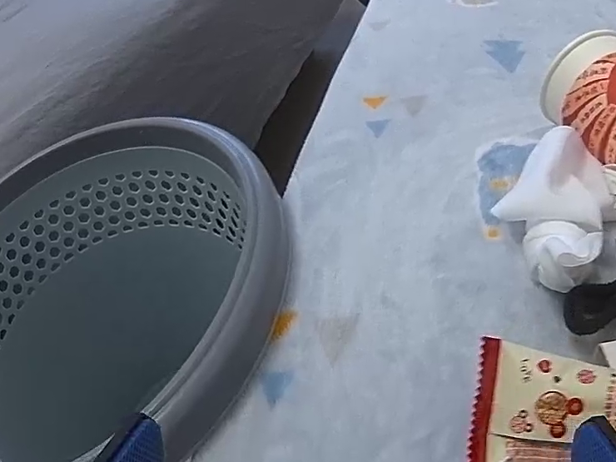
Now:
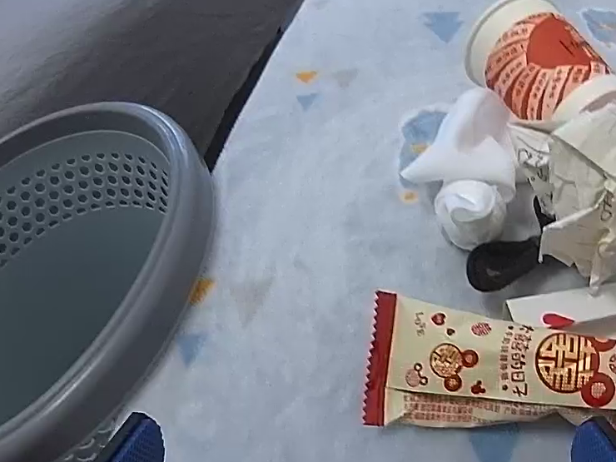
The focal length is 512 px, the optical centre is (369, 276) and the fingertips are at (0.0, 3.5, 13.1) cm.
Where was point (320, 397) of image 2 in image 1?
[417, 442]
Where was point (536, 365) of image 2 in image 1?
out of view
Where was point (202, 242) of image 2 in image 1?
[282, 273]
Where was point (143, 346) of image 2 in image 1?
[225, 383]
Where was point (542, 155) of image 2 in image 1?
out of view
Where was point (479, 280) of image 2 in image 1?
[576, 324]
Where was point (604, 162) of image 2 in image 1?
out of view
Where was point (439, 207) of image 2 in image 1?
[534, 249]
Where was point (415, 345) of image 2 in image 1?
[521, 392]
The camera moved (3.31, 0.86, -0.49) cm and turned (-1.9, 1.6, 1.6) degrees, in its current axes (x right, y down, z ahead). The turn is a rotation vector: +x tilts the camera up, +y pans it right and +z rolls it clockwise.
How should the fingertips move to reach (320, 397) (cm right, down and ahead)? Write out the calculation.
In image 1: (417, 442)
Lens distortion: small
Corrected for the turn = (417, 442) rotated by (1.9, -1.6, -1.6) degrees = (407, 422)
Shift in x = 407 − 320 = 87 px
Pixels from centre = 407 − 369 = 38 px
Depth = (focal length × move right − pixels from centre × move ahead) ÷ shift = (512 × 3.31 − 38 × (-0.49)) ÷ 87 = (1694.72 − (-18.62)) ÷ 87 = 1713.34 ÷ 87 = 19.7 cm
Right of the camera = (x − centre x) × depth ÷ focal length = (320 − 369) × 19.7 ÷ 512 = -1.9 cm
Down from the camera = (y − centre y) × depth ÷ focal length = (397 − 276) × 19.7 ÷ 512 = 4.7 cm
From the fingertips = (right, down, depth) − fingertips = (-1.9, 4.7, 19.7) − (0.0, 3.5, 13.1) = (-1.9, 1.2, 6.6) cm
If I closed now, would that point be between the fingertips? no
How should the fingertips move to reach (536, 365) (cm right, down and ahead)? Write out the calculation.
In image 1: out of view, so can't triangulate
Depth ≈ 16.0 cm
Right of the camera ≈ 5.5 cm
Down from the camera ≈ 2.9 cm
From the fingertips = (right, down, depth) − fingertips = (5.5, 2.9, 16.0) − (0.0, 3.5, 13.1) = (5.5, -0.6, 2.9) cm
If I closed now, would that point be between the fingertips? no
